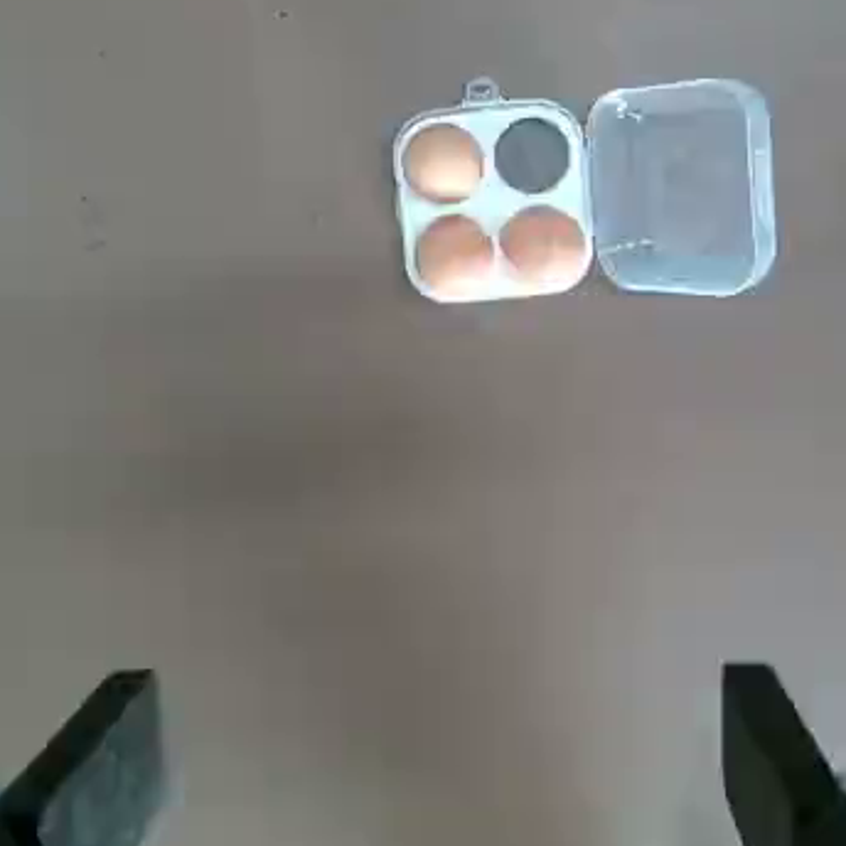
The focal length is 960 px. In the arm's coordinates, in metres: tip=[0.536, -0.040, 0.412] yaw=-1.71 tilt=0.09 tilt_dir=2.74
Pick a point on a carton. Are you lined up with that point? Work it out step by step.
Carton: pixel (500, 197)
Spot straight below the gripper: (504, 300)
Gap right in the image ≈ -0.002 m
Gap up in the image ≈ 0.055 m
Image right, in the arm's axes = (cos(yaw), sin(yaw)) = (cos(-1.71), sin(-1.71)) = (-0.139, -0.990)
Image up, in the arm's axes = (-sin(yaw), cos(yaw)) = (0.990, -0.139)
Move = gap right * image right + gap up * image up = -0.002 * (-0.139, -0.990) + 0.055 * (0.990, -0.139) = (0.055, -0.006) m
New position = tip + move = (0.536, -0.040) + (0.055, -0.006) = (0.591, -0.046) m
Length of the move = sqrt(0.055^2 + (-0.006)^2) = 0.055 m
Lined up (within 0.02 m)? 0.055 >= 0.02, so no
